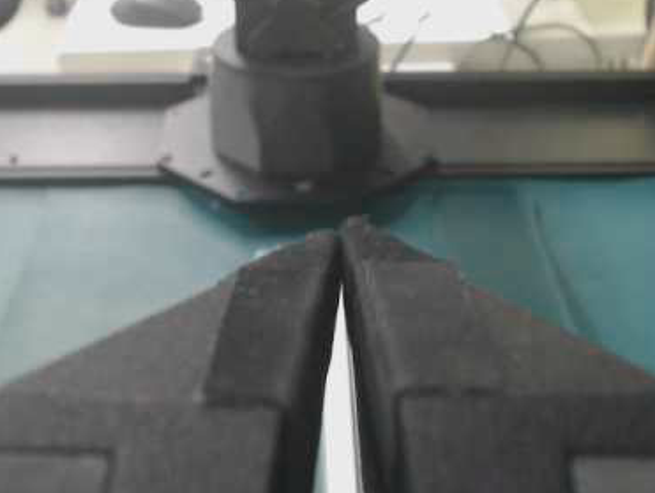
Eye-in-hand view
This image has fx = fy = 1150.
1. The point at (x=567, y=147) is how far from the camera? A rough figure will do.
80cm
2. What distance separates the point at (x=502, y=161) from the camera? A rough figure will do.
77cm
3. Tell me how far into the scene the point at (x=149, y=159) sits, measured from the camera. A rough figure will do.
77cm
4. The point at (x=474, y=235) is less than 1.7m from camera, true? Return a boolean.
True
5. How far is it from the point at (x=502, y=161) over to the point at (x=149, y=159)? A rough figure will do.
24cm
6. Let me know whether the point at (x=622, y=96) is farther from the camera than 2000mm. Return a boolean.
False
